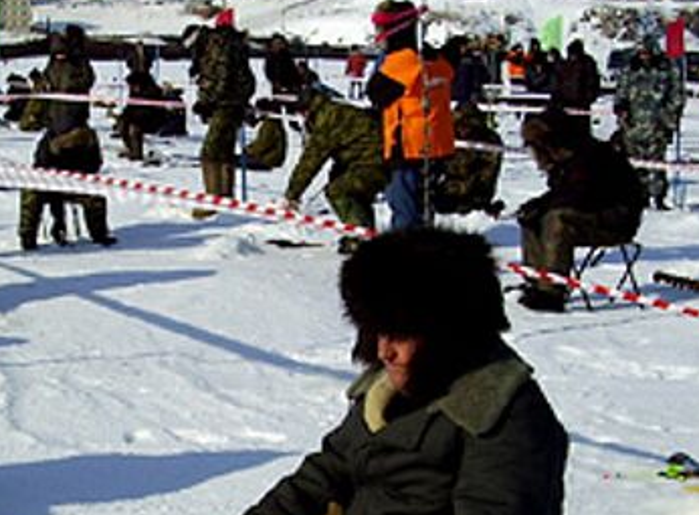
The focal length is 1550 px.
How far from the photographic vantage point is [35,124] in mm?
17780

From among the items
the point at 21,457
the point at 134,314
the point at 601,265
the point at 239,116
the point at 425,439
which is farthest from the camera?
the point at 239,116

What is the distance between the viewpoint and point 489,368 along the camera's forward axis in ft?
10.7

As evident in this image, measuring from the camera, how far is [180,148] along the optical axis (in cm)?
2090

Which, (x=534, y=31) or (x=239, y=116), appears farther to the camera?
(x=534, y=31)

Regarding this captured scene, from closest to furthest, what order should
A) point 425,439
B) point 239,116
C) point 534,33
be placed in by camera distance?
point 425,439
point 239,116
point 534,33

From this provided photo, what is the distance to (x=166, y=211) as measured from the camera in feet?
46.1

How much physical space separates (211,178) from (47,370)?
6.62m

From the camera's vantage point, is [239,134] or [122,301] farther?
[239,134]

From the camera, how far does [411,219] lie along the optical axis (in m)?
10.7

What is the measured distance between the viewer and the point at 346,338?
343 inches

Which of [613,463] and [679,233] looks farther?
[679,233]

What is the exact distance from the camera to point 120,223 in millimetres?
13293

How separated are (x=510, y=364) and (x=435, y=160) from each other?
7.95m

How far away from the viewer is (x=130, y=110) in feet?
61.3

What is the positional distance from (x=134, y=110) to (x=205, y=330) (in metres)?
10.3

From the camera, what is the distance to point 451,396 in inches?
128

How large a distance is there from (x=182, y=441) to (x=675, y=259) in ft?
22.0

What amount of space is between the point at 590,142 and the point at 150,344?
3234 mm

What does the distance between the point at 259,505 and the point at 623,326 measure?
613 cm

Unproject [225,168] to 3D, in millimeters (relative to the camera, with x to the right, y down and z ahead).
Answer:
(-1134, -811, 14160)

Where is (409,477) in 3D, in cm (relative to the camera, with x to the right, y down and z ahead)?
(13, 47, 333)

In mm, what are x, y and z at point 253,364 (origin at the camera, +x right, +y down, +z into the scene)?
(-497, 555, 8016)
